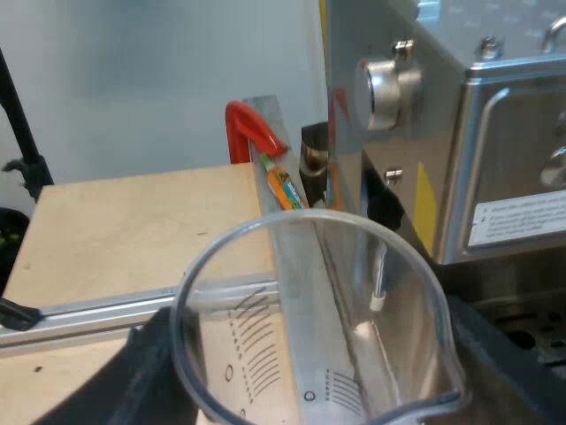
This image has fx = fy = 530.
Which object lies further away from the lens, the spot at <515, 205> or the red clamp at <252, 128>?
The red clamp at <252, 128>.
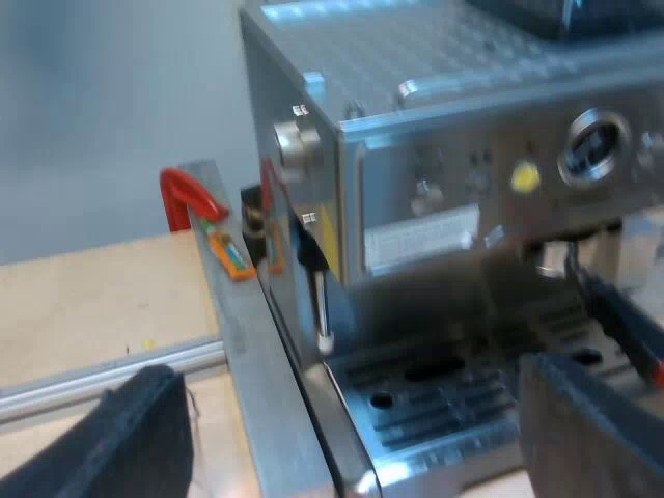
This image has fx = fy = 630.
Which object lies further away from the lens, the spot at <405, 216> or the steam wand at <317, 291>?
The steam wand at <317, 291>.
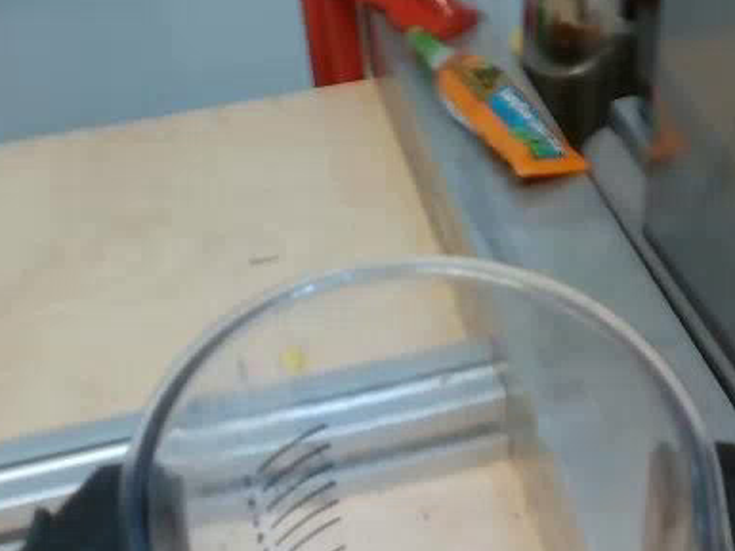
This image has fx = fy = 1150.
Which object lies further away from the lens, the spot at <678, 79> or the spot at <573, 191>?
The spot at <573, 191>.
